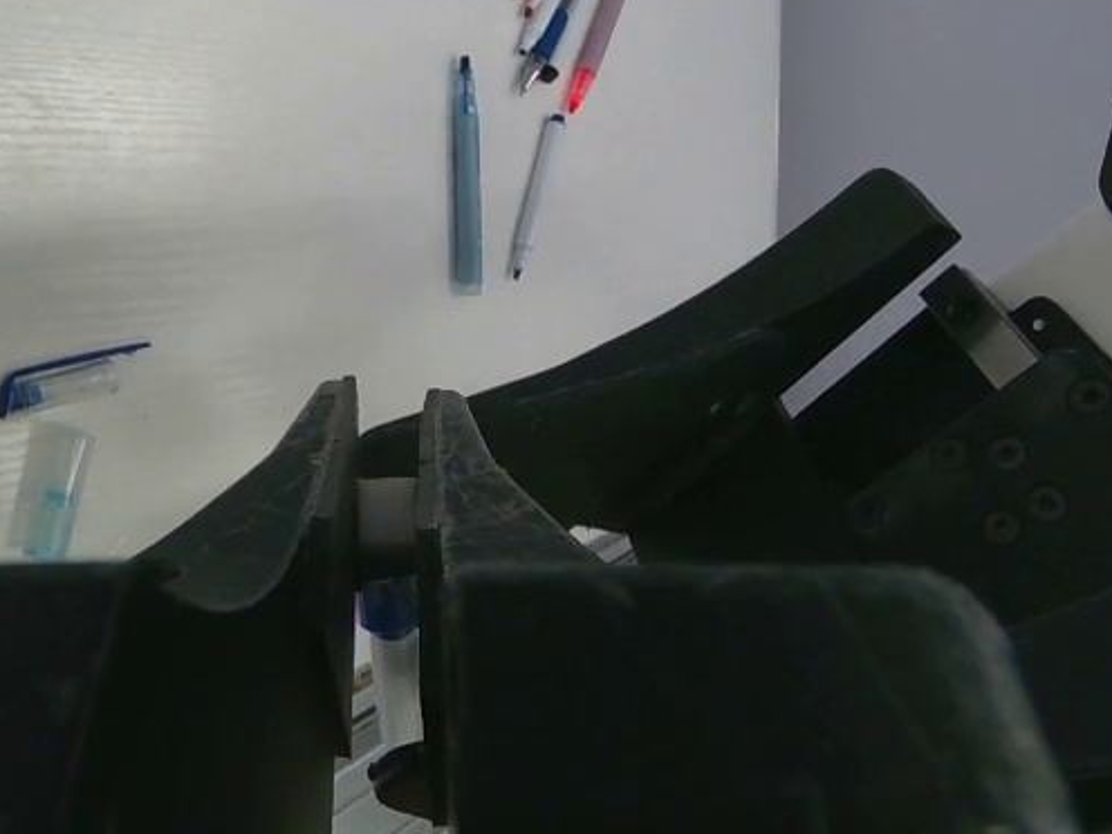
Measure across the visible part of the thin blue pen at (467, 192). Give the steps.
True size ~ 10.4 cm
Edges: (467, 57), (467, 292)
Size in the image = 292 - 57 = 235 px
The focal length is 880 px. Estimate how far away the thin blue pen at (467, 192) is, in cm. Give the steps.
Distance = focal length * true size / size in the image = 880 * 10.4 / 235 = 38.9 cm
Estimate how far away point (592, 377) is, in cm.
16.8
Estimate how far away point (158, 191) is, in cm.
28.3
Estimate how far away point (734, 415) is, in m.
0.182
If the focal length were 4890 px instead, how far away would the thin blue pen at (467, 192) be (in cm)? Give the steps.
Distance = focal length * true size / size in the image = 4890 * 10.4 / 235 = 216.4 cm
